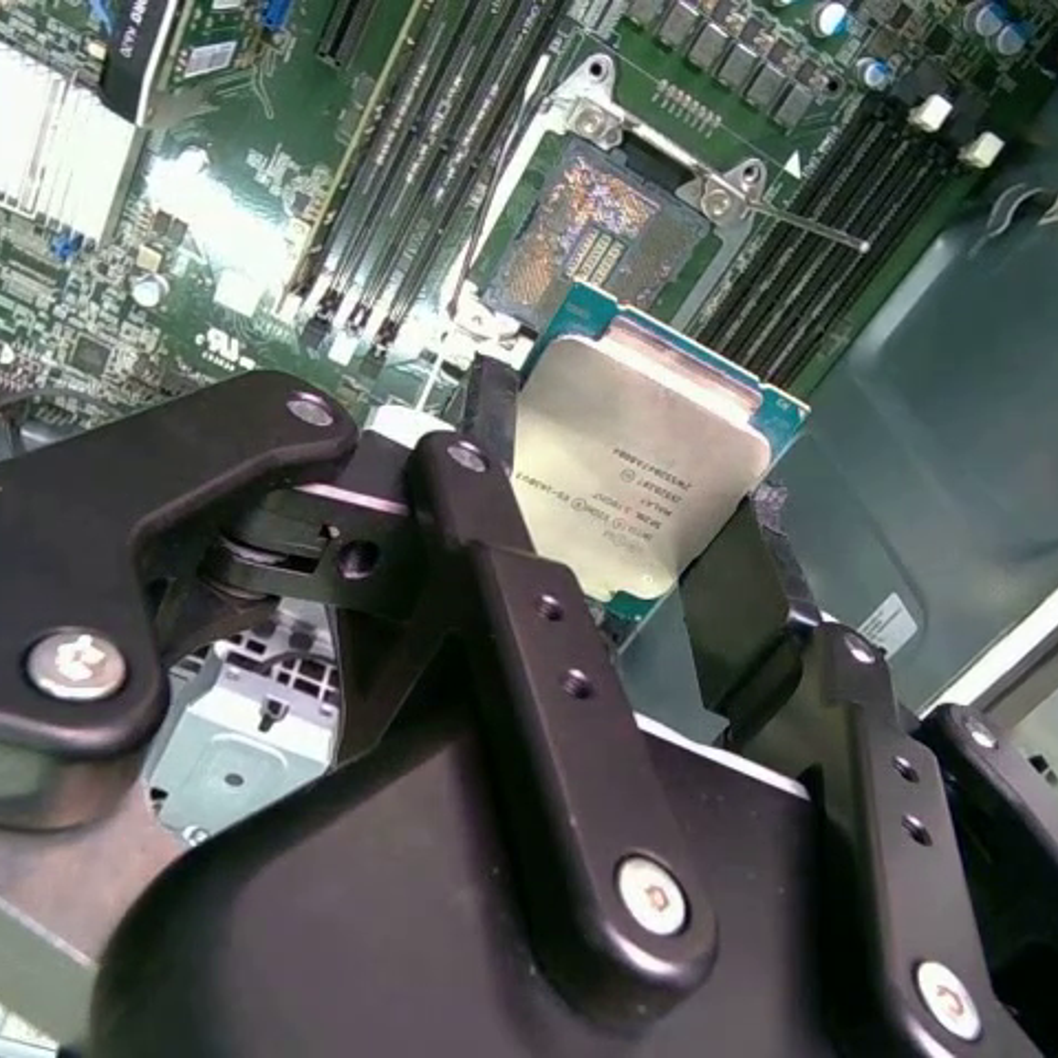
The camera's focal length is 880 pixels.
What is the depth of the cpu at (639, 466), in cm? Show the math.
Actual size: about 4.2 cm
Edges: (518, 394), (726, 519)
Size in the image = sqrt((726 - 518)^2 + (519 - 394)^2) = 243 px
Distance = focal length * actual size / size in the image = 880 * 4.2 / 243 = 15.2 cm
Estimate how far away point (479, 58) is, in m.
0.249
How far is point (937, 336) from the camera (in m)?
0.262
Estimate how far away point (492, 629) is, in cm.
8.0
